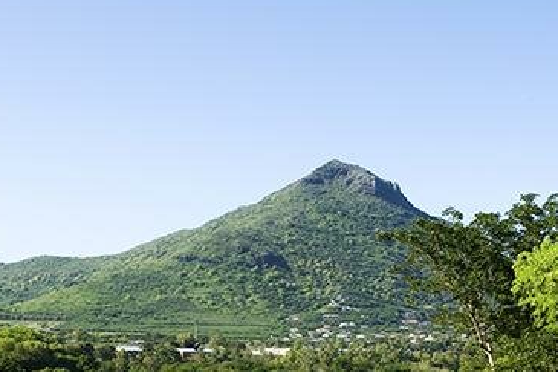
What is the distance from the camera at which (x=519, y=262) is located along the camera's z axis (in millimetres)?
28628

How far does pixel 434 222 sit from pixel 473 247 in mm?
1630

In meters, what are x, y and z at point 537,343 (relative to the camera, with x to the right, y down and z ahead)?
(7.61, 4.63, 26.96)

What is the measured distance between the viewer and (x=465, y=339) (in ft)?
126

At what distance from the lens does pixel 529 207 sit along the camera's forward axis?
33930mm

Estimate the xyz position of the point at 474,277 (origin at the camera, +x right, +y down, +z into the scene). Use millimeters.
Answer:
(7026, 3292, 33055)

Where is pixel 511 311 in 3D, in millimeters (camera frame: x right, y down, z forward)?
(8661, 4668, 34200)

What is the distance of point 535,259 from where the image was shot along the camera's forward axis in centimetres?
2673

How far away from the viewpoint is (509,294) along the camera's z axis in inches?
1314

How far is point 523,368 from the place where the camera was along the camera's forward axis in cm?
2680

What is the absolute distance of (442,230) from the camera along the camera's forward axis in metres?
33.3

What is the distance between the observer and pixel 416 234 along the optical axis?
34.0 m

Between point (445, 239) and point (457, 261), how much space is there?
955mm

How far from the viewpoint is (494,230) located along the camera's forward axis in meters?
33.6
